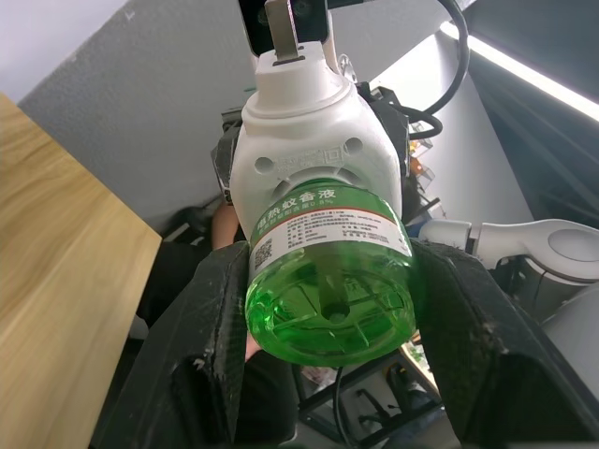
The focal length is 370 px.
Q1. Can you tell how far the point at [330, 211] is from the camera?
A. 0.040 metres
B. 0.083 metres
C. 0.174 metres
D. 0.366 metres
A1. B. 0.083 metres

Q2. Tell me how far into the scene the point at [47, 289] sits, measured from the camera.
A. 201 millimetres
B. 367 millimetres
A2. B. 367 millimetres

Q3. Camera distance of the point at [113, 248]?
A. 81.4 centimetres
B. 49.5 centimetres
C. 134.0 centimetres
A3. B. 49.5 centimetres

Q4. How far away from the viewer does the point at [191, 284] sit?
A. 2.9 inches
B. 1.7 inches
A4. A. 2.9 inches

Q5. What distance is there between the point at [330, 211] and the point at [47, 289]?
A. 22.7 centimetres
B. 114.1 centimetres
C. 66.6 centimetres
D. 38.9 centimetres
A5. D. 38.9 centimetres

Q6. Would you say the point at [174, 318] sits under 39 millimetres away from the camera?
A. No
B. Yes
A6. A. No

